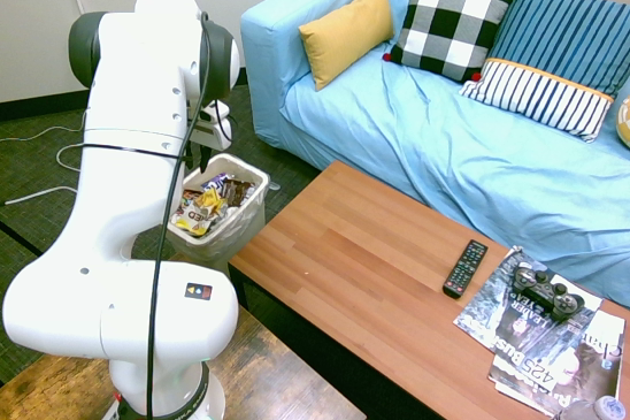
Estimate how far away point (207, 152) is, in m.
1.166
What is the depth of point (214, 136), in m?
1.105
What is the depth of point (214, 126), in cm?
107.7
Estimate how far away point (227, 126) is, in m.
1.101
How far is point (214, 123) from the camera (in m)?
1.067
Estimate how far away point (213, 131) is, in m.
1.103
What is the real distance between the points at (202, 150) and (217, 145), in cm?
6.4
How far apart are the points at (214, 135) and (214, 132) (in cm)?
0.6
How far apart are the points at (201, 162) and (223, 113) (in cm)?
17.0
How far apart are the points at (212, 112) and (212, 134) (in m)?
0.061
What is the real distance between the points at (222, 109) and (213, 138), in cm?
7.6
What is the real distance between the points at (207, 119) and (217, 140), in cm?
6.5
